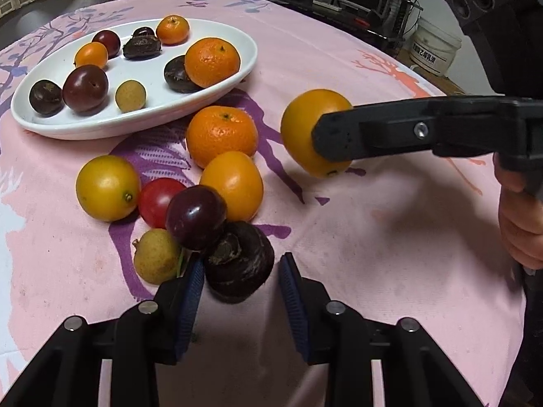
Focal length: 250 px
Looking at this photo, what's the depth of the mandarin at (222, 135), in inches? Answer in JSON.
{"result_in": 5.6}
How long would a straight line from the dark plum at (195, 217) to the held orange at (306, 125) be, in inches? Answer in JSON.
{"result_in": 2.2}
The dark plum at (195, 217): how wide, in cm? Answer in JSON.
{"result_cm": 2.4}
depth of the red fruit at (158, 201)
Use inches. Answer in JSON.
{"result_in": 4.7}
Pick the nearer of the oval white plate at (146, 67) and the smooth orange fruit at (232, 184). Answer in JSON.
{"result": "smooth orange fruit"}
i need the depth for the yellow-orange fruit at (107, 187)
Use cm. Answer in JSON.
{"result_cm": 11.6}
